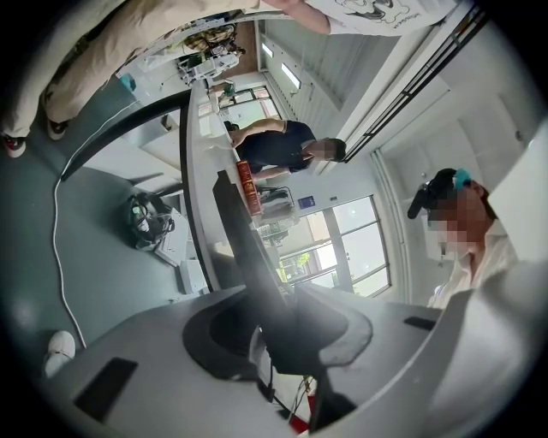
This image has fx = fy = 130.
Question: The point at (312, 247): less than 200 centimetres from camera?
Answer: No

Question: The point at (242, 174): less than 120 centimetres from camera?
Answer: Yes

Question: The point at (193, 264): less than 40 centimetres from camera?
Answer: No

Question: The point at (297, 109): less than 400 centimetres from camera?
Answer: Yes

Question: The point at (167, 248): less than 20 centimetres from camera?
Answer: No

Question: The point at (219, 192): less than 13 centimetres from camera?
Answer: Yes

